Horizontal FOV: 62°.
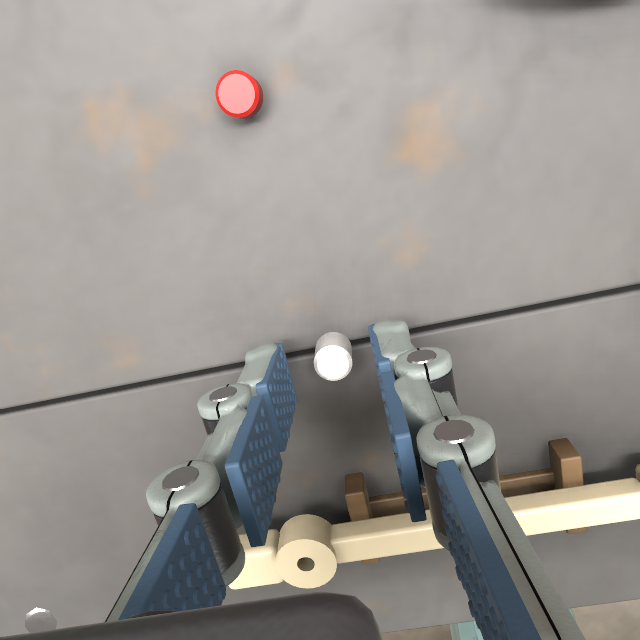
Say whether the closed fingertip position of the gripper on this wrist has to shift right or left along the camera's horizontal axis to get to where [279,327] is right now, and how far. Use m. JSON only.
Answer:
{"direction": "left", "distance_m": 0.019}

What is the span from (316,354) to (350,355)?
12 mm

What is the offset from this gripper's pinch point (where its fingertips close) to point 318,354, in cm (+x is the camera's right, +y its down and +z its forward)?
(-0.4, -1.0, 2.0)

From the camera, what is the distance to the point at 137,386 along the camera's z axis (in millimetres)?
216

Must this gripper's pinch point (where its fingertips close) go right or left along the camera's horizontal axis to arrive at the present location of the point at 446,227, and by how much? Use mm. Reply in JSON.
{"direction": "right", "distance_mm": 41}

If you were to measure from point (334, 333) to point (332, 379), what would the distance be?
0.061 ft

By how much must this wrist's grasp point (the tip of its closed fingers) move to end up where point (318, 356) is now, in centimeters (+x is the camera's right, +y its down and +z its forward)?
(-0.4, -1.0, 2.0)

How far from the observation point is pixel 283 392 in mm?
177

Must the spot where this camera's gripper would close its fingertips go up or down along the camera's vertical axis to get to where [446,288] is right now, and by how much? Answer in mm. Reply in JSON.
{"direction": "up", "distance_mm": 34}

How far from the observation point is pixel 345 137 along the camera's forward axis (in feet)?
0.590

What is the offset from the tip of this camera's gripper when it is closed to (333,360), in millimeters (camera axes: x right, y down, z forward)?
(1, -8, 20)

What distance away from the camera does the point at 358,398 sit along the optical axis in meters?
0.212

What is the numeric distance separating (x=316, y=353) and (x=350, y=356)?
12 mm

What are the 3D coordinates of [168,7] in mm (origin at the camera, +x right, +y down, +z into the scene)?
(-49, -100, 169)

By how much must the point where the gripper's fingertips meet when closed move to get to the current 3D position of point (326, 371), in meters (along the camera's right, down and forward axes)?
(-0.001, -0.004, 0.021)

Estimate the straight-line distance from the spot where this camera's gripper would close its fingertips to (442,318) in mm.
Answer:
56

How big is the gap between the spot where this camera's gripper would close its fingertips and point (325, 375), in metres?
0.022

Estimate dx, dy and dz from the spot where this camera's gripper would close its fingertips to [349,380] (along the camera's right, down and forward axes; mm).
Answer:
(8, 1, 39)

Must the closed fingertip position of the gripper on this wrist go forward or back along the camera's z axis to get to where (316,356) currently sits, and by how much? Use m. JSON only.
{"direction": "forward", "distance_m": 0.021}

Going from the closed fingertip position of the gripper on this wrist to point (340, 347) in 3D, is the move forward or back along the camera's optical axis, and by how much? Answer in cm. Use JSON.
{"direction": "forward", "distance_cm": 1.9}
